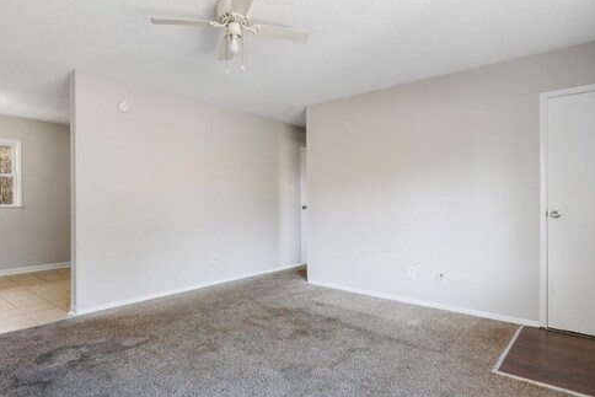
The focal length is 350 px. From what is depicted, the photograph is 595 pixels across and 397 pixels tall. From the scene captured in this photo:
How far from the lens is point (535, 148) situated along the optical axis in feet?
10.5

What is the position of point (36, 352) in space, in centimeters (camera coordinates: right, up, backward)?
(-200, -118, -261)

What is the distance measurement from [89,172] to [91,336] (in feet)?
5.37

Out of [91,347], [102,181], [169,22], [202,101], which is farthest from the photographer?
[202,101]

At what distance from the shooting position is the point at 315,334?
2960 millimetres

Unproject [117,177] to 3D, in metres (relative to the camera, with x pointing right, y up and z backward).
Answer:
(-1.99, 0.23, -3.84)

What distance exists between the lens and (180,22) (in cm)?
222

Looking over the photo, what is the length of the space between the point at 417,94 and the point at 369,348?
2.73 meters

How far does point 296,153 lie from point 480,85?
10.5 feet

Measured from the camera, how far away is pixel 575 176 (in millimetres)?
3009

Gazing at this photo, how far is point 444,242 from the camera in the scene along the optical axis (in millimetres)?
3709

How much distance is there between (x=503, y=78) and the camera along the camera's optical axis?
3383mm

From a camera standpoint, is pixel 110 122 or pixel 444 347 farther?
pixel 110 122

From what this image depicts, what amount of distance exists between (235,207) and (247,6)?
3277mm

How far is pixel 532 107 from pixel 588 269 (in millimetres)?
1477

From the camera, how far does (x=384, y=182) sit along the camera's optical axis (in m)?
4.18

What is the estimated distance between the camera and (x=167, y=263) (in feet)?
14.1

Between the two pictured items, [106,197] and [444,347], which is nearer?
[444,347]

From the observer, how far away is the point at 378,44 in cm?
303

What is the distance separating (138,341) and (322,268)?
8.36 feet

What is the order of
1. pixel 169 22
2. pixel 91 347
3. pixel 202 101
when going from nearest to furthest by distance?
pixel 169 22 < pixel 91 347 < pixel 202 101

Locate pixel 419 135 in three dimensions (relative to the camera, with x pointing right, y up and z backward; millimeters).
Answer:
(1344, 685, -3902)

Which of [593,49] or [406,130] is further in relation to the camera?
[406,130]
